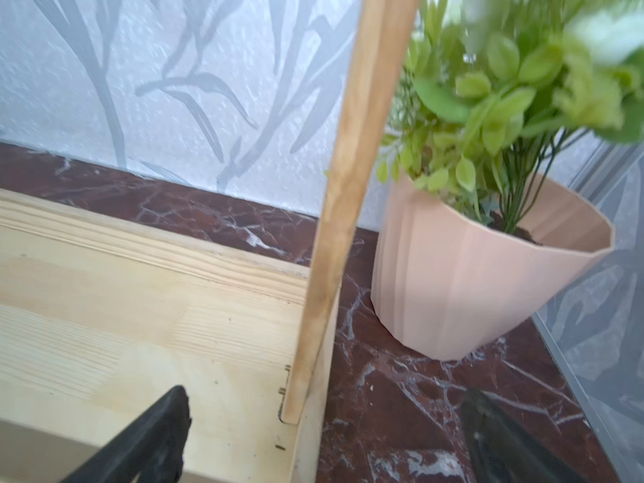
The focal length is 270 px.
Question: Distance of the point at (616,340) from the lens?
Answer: About 357 millimeters.

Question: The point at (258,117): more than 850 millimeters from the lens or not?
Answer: no

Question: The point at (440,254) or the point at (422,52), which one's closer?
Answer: The closer one is the point at (422,52).

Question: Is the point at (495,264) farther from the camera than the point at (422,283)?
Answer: no

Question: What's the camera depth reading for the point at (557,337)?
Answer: It's about 439 millimeters away.

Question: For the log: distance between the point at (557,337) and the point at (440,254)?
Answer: Around 373 millimeters.

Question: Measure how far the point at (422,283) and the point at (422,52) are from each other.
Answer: approx 176 millimeters

